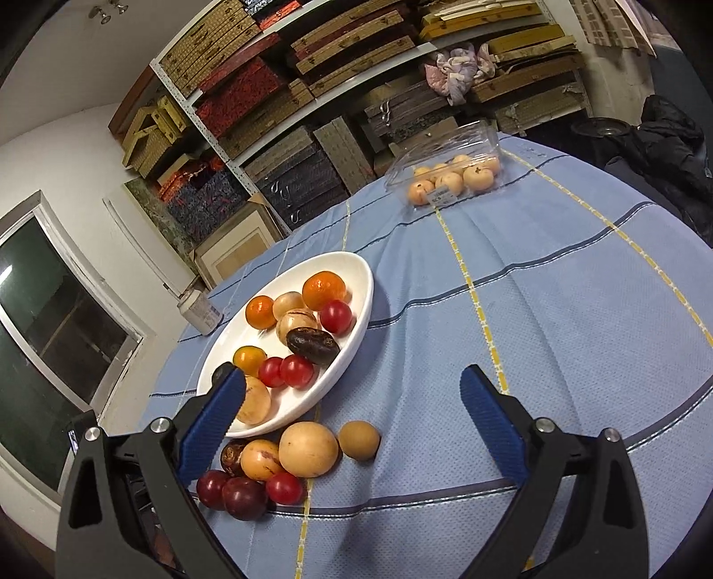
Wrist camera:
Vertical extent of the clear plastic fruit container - 68mm
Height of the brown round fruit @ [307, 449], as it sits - 32mm
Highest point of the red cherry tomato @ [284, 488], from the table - 24mm
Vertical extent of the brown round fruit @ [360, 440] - 22mm
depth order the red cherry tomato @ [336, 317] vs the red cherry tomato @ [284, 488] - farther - the red cherry tomato @ [336, 317]
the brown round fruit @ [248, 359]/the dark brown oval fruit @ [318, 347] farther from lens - the brown round fruit
